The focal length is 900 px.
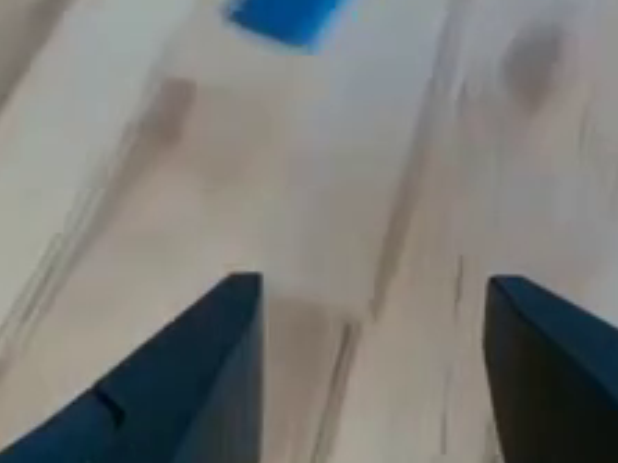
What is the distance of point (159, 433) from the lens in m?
0.067

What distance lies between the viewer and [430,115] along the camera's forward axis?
269mm

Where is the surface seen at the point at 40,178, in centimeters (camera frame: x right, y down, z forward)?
(-7.8, -1.6, 26.0)

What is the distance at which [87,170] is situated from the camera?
0.261m

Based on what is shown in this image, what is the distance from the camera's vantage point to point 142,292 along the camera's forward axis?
0.239m

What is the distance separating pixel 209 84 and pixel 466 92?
0.080 metres

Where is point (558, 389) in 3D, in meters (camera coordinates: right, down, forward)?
(0.023, 0.015, 0.086)

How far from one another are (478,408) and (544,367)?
137 millimetres

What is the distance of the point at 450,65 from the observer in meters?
0.280

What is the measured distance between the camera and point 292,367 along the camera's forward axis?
227 millimetres

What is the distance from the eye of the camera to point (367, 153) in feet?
0.859

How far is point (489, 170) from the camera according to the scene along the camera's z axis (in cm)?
25.8

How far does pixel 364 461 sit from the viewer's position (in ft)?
0.703

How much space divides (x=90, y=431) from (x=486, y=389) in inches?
6.62

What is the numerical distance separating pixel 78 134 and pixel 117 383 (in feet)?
0.671

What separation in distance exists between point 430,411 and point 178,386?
0.504ft

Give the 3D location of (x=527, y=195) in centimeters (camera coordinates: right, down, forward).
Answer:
(6.1, -1.1, 25.3)
